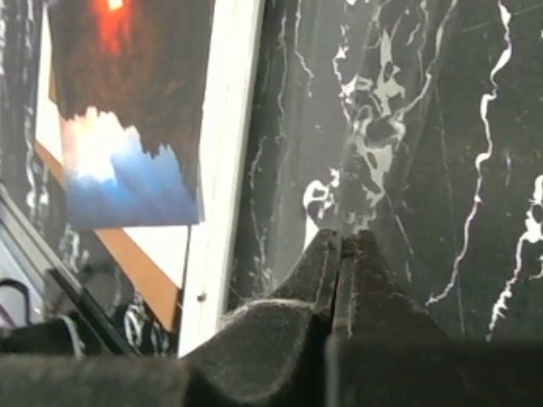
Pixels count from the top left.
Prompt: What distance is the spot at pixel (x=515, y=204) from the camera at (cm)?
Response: 25.7

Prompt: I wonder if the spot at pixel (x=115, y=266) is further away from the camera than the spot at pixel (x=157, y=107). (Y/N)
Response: Y.

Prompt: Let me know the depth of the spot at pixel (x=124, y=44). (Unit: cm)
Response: 52.6

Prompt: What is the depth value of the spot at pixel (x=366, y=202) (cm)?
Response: 32.8

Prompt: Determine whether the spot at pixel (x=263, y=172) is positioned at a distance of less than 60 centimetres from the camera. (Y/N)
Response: Y.

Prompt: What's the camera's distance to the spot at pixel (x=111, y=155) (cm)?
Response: 56.5

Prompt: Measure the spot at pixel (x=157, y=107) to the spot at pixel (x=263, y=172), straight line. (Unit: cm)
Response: 12.8

